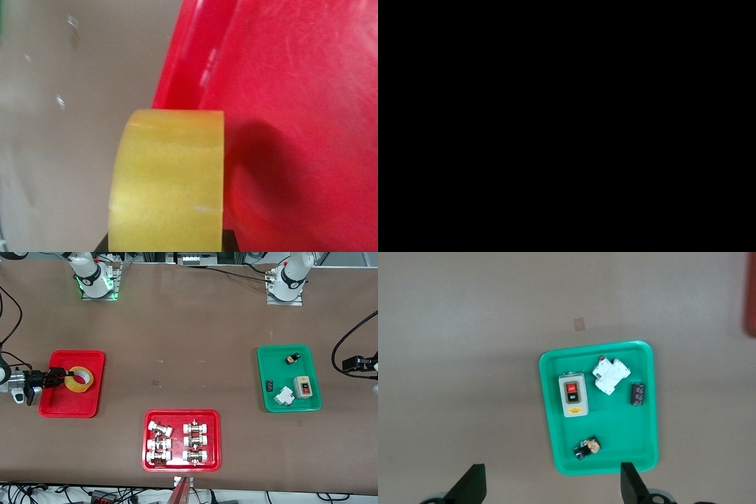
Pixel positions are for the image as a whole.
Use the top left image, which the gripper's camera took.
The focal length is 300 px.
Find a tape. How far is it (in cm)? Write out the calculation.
Pixel: (166, 197)
Edge pixels: (109, 206), (223, 209)
Span in the image = sqrt((223 - 109)**2 + (209 - 206)**2) = 114 px
Actual span ~ 4.7 cm
Distance = focal length * actual span / span in the image = 300 * 4.7 / 114 = 12.4 cm
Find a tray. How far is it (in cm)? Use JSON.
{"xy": [329, 105], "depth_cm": 16.5}
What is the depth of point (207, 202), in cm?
12.1
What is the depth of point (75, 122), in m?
0.440
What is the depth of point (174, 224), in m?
0.120
